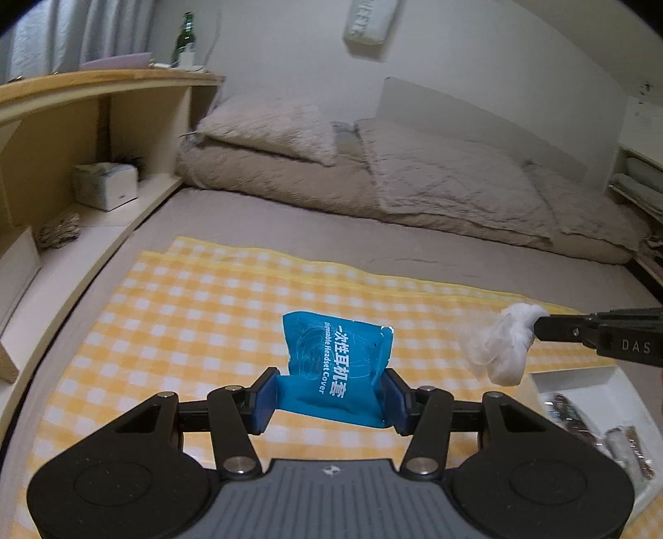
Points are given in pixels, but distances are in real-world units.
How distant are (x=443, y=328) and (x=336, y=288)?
0.19 meters

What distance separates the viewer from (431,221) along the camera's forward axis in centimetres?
80.6

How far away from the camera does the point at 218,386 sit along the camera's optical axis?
0.31m

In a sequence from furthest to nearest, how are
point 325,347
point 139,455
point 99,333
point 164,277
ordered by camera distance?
1. point 164,277
2. point 99,333
3. point 325,347
4. point 139,455

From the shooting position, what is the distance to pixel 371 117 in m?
0.97

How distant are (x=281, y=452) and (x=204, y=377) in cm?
11.7

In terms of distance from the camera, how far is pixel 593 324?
0.414 ft

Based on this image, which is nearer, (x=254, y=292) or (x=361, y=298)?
(x=254, y=292)

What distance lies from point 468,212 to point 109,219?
903 millimetres

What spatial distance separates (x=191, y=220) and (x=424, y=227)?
1.963 ft

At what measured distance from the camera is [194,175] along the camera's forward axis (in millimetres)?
677

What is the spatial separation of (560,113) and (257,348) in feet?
5.11

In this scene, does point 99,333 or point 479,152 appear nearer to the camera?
point 99,333

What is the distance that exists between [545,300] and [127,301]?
33.79 inches

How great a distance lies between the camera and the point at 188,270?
43.9 centimetres

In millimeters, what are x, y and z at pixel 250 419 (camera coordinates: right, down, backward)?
(-28, 40, -98)

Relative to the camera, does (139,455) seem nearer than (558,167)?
Yes

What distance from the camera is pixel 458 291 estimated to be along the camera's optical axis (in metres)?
0.57

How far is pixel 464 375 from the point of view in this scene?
0.41 m

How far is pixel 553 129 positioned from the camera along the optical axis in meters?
0.97

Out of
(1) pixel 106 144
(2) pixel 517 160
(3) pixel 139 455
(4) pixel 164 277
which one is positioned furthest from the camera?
(2) pixel 517 160

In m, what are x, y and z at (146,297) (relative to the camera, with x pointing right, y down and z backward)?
(-0.254, -0.008, -0.371)

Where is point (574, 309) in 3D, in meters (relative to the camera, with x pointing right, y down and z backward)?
(0.646, 0.016, -0.636)
